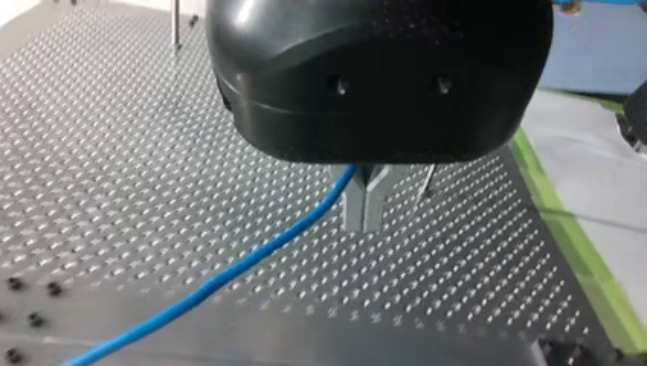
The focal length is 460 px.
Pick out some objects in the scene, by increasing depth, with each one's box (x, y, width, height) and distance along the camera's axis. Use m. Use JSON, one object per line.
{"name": "black screw", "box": [27, 313, 17, 15], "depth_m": 0.345}
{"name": "black screw", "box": [6, 278, 18, 13], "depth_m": 0.364}
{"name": "black screw", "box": [46, 282, 17, 15], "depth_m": 0.368}
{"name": "black screw", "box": [539, 340, 15, 17], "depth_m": 0.418}
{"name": "perforated metal plate", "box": [0, 5, 610, 359], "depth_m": 0.487}
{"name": "green tape", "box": [511, 130, 136, 224], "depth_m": 0.495}
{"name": "metal rod", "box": [417, 165, 21, 41], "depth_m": 0.584}

